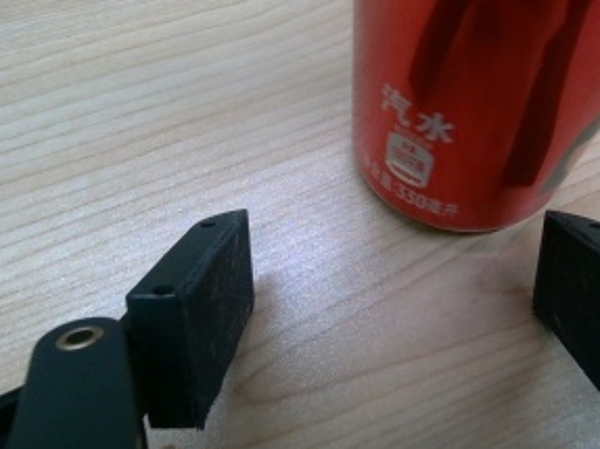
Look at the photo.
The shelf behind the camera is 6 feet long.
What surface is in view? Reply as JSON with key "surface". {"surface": "light wood-grain tabletop"}
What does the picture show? It shows the lower part of a red can with white Chinese text on a wood-grain surface, with black gripper fingers in the foreground.
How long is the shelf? 6 feet long
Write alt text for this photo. A red drink can stands on a light wood-grain surface beyond two black gripper jaws.
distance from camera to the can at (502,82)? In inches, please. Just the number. 3.7
